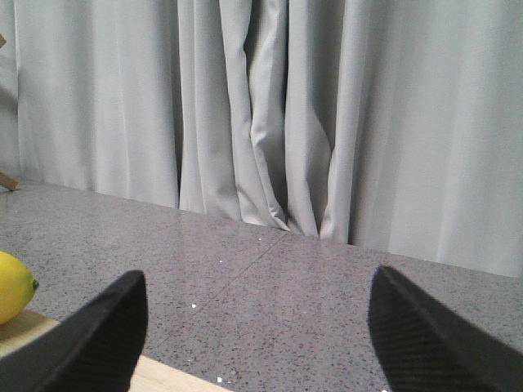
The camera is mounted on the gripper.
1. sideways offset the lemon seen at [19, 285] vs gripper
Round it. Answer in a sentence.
To line the gripper up with the lemon seen at [19, 285], it needs to move 7 inches to the left.
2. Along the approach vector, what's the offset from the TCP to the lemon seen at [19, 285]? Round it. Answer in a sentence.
Along where the gripper points, the separation between its tips and the lemon seen at [19, 285] is 6 inches.
